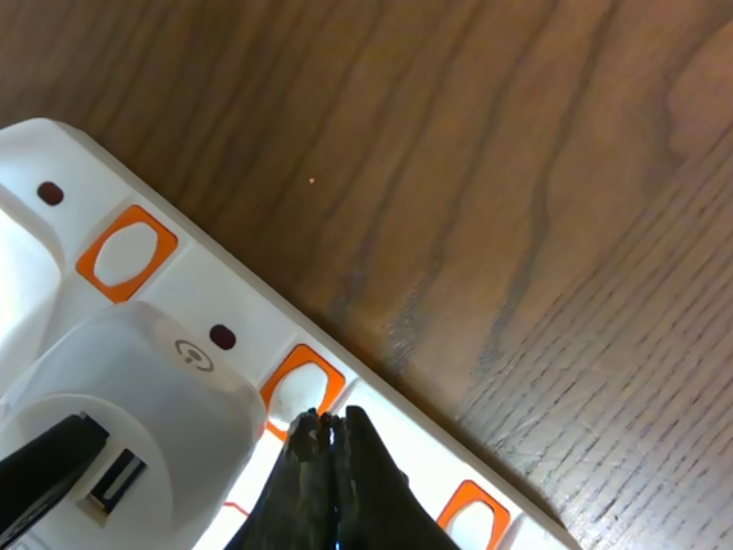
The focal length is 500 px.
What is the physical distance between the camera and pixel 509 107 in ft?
0.455

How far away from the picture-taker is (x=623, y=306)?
14.5 centimetres

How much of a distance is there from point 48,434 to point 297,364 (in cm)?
5.9

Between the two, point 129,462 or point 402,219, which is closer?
point 129,462

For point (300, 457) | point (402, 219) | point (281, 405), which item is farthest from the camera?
point (402, 219)

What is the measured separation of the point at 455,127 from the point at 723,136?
7.1cm

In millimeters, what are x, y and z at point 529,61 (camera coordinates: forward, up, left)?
(138, 58, -43)

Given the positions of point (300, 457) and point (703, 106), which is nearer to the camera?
point (300, 457)

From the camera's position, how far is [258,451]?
0.118 metres

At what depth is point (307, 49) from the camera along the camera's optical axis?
13.6 cm

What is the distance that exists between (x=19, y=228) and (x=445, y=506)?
0.123m

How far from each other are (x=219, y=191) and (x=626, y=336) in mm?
122

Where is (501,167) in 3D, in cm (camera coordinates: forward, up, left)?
(14.0, 3.0, -3.7)

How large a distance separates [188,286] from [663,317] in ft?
0.423

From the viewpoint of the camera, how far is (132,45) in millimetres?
134

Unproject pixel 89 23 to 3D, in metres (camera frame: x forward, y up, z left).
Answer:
(0.133, 0.072, 0.079)

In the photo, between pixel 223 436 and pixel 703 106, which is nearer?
pixel 223 436

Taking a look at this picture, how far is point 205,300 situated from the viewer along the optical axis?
0.389 ft

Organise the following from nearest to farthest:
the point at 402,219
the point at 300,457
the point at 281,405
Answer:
1. the point at 300,457
2. the point at 281,405
3. the point at 402,219

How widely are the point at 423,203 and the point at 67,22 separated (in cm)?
11.4

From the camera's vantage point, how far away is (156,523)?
0.085m

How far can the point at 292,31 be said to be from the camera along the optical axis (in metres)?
0.135

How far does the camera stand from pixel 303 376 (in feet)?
0.400
